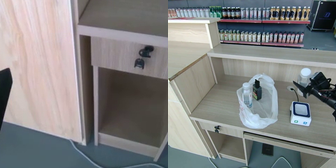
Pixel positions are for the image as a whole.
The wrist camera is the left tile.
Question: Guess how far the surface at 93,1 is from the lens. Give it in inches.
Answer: It's 22.8 inches away.

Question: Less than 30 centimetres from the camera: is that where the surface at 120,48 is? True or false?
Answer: False.

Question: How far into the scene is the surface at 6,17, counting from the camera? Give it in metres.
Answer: The surface at 6,17 sits about 0.560 metres away.

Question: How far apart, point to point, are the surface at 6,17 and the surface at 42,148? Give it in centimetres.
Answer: approx 64.7 centimetres

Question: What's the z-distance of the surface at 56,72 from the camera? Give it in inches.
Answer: About 26.2 inches from the camera.

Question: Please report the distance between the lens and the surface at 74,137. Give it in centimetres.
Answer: Somewhere near 94.2 centimetres.

